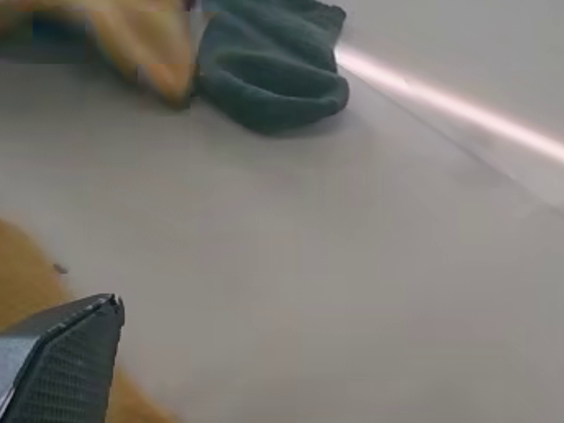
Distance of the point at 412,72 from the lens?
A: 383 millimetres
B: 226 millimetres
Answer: A
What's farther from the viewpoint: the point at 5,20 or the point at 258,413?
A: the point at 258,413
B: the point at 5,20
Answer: B
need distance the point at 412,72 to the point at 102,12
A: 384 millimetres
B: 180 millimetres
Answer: B
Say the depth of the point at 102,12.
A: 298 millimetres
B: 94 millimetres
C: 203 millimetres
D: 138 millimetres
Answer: A
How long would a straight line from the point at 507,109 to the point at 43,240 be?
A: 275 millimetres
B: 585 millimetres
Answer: A
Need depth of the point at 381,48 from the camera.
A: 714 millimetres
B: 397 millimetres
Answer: B
